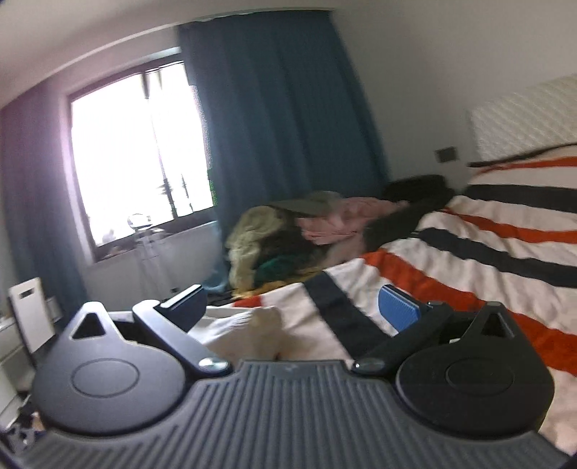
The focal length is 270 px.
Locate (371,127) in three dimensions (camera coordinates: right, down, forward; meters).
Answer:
(0.654, -0.820, 2.094)

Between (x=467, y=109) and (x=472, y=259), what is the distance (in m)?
1.11

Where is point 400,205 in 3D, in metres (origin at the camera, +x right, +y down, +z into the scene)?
(0.675, -0.127, 1.607)

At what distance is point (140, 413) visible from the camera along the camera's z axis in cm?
3.6

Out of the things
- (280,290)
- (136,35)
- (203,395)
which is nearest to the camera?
(203,395)

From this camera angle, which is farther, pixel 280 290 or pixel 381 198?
pixel 381 198

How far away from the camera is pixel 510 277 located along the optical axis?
436mm

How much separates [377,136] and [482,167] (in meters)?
1.17

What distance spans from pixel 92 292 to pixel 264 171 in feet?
5.39

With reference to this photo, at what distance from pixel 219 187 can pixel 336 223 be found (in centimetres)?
81.8

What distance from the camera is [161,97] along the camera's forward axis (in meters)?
1.82

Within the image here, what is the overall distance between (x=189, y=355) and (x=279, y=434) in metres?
0.03

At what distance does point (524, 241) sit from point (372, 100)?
181.4cm

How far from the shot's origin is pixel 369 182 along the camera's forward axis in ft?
6.97

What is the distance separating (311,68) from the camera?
1.94m

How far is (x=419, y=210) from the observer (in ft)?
4.27

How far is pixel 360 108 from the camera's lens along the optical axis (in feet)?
6.78

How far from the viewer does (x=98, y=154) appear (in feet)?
5.60

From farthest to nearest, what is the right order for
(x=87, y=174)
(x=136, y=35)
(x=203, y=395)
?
(x=87, y=174) > (x=136, y=35) > (x=203, y=395)

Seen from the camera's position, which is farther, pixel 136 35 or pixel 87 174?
pixel 87 174

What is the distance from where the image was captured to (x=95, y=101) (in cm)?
166.2

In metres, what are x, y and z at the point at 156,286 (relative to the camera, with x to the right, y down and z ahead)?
(-0.960, 0.432, 1.674)
